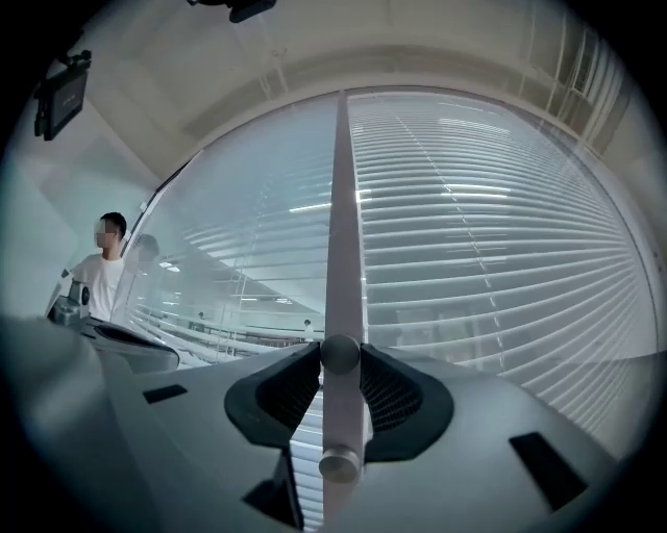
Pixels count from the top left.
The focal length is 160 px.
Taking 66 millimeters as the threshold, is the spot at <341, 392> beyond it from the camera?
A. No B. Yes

B. Yes

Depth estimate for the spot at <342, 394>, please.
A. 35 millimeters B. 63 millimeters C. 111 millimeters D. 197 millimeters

C. 111 millimeters

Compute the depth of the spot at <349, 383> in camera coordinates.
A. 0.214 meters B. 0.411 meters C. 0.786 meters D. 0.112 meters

D. 0.112 meters

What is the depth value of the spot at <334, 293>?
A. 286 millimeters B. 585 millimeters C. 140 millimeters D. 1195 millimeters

C. 140 millimeters

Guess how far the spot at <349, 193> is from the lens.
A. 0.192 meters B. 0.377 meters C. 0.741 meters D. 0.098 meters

A. 0.192 meters

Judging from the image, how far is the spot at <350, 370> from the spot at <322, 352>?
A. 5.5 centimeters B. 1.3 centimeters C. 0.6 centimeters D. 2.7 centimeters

D. 2.7 centimeters

